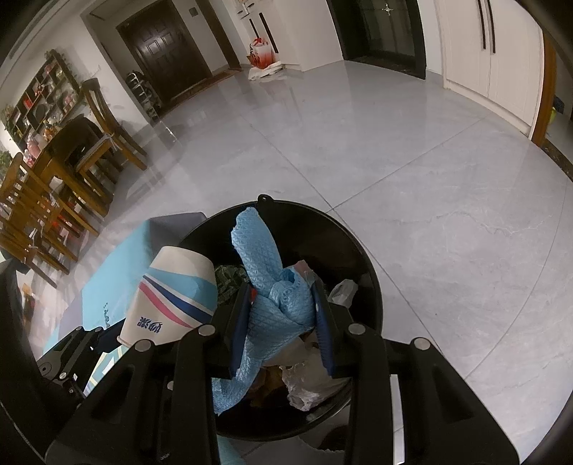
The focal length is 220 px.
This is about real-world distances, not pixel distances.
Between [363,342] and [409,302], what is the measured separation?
1.535ft

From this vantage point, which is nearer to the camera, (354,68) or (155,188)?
(155,188)

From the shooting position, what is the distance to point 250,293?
0.365ft

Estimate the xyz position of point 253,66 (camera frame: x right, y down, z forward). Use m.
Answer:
(-0.368, -1.997, 2.081)

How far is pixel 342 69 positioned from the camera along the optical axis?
1.419 m

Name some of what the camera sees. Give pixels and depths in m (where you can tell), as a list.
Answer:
- crumpled blue cloth (265,279): 0.114 m
- cup (172,293): 0.138 m
- clear plastic bag (307,383)
- table (72,171)

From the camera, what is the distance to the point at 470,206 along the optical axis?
490 mm

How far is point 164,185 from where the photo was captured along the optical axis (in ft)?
3.700

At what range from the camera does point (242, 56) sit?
234.5cm

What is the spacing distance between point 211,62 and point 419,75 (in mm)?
3778

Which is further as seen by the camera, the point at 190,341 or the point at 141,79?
the point at 141,79

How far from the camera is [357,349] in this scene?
2.56 inches

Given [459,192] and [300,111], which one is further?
[300,111]

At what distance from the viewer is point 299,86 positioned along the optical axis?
1.374m

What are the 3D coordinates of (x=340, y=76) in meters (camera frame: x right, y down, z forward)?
(0.425, -1.167, 1.306)

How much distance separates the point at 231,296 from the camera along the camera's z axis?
23.1 centimetres

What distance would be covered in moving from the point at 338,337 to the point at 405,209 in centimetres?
60.7

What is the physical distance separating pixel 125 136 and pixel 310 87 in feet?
4.988
